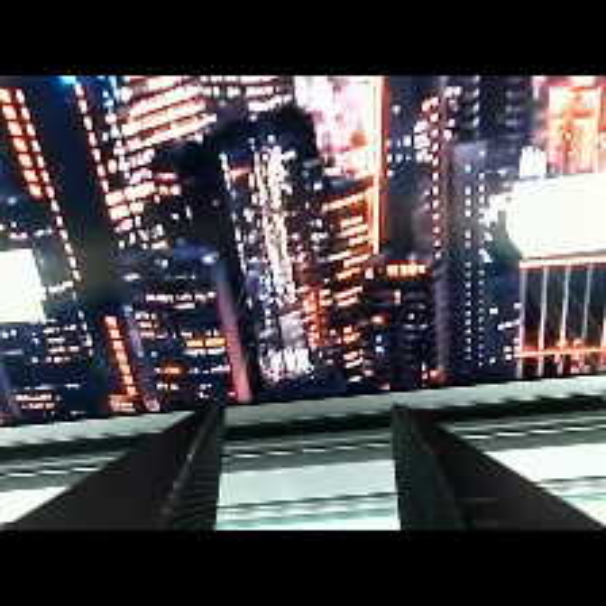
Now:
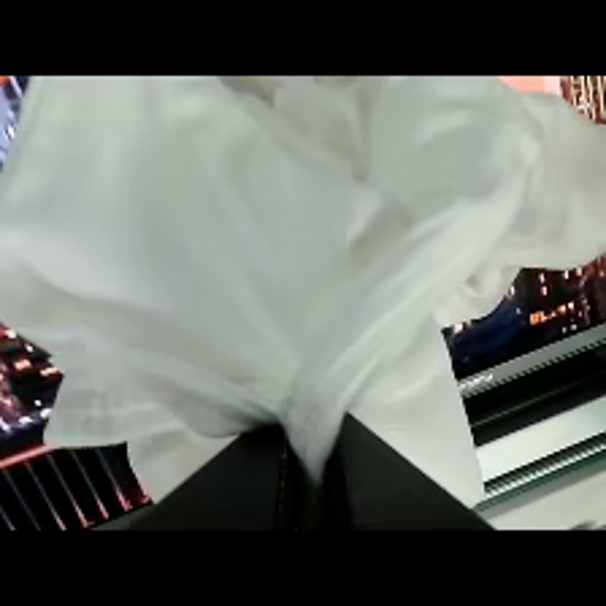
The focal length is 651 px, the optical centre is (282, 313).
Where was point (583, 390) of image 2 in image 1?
out of view
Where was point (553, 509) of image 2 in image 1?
out of view
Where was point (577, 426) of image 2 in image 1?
out of view
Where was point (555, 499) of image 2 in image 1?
out of view
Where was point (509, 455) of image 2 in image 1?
out of view
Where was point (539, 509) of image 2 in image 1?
out of view
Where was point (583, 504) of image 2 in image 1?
out of view
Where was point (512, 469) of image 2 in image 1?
out of view
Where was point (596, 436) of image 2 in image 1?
out of view
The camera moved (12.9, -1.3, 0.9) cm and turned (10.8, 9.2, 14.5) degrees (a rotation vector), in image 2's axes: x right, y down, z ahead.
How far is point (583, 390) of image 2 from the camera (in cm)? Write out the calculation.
In image 1: out of view, so can't triangulate
Depth ~ 37.7 cm
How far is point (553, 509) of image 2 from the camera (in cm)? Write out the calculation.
In image 1: out of view, so can't triangulate
Depth ~ 39.4 cm
